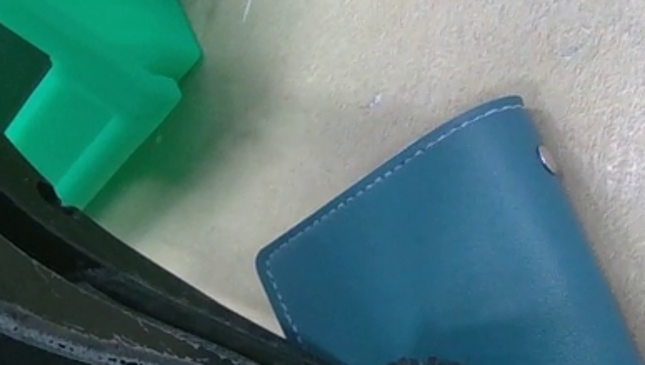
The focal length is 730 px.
| the surface at (130, 287) or the surface at (502, 60) nearer camera | The surface at (130, 287). |
